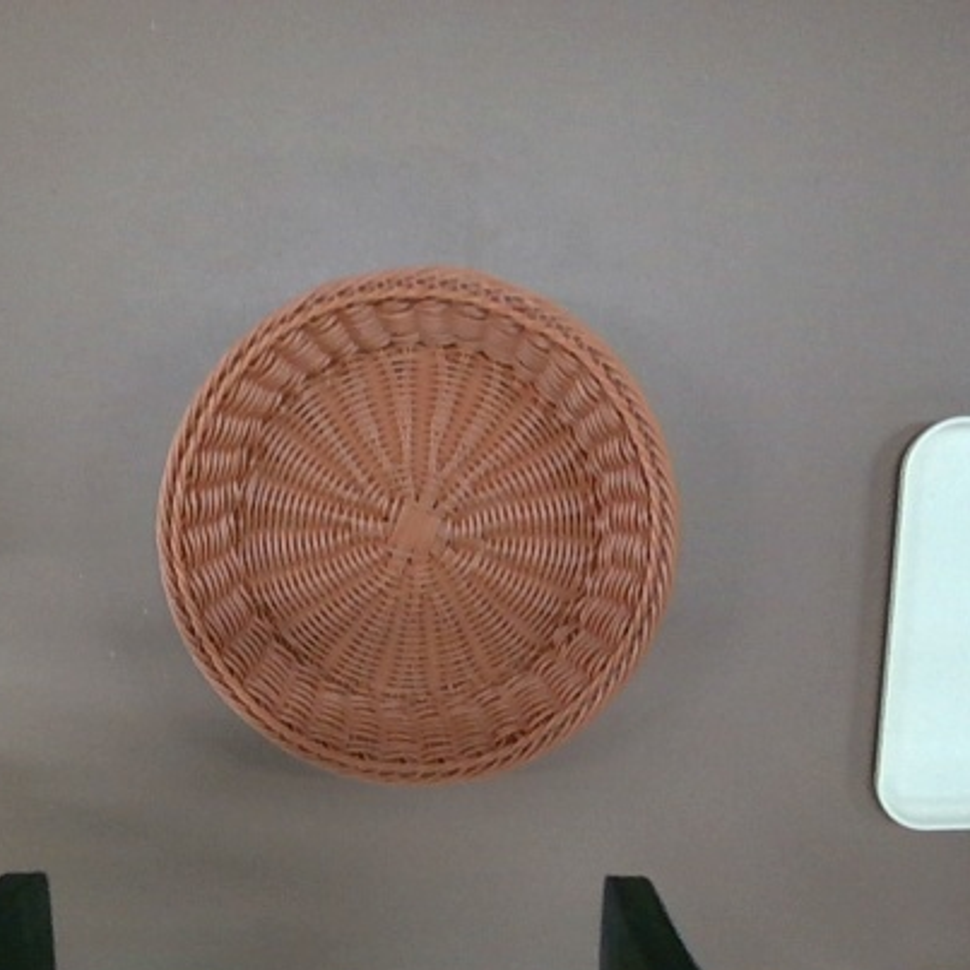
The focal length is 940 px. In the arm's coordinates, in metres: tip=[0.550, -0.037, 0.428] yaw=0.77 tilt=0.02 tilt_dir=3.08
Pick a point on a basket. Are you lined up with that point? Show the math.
Basket: at (415, 518)
Going straight down, the gripper lands at: (389, 574)
Error right in the image ≈ 0.016 m
Error up in the image ≈ 0.034 m
Image right, in the arm's axes = (cos(yaw), sin(yaw)) = (cos(0.77), sin(0.77)) = (0.718, 0.696)
Image up, in the arm's axes = (-sin(yaw), cos(yaw)) = (-0.696, 0.718)
Move = error right × image right + error up × image up = 0.016 × (0.718, 0.696) + 0.034 × (-0.696, 0.718) = (-0.012, 0.036) m
New position = tip + move = (0.550, -0.037) + (-0.012, 0.036) = (0.538, -0.001) m
Length of the move = √((-0.012)² + 0.036²) = 0.038 m
Lined up (within 0.02 m)? 0.038 ≥ 0.02, so no
